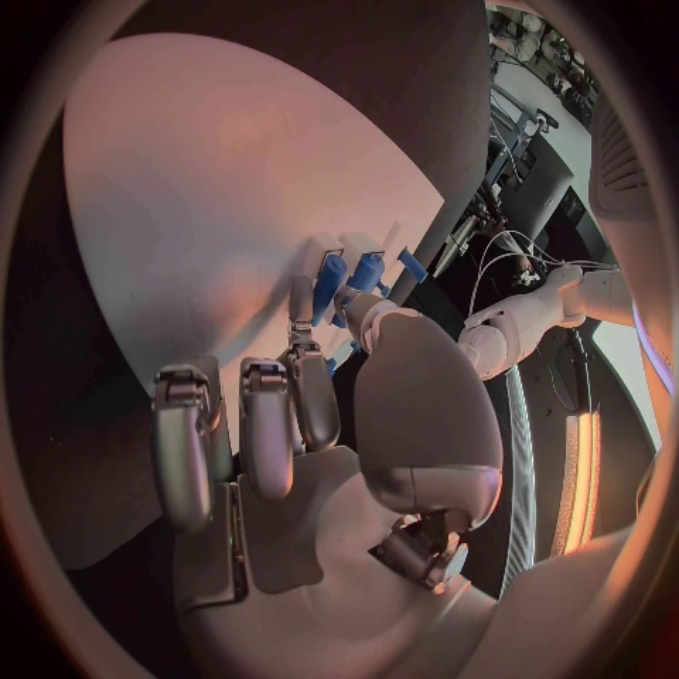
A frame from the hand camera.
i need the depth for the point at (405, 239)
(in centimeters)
21.9 cm

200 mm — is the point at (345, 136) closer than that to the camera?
yes

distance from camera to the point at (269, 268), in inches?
3.9 in

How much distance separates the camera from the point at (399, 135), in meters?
0.098 m

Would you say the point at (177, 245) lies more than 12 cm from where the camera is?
no

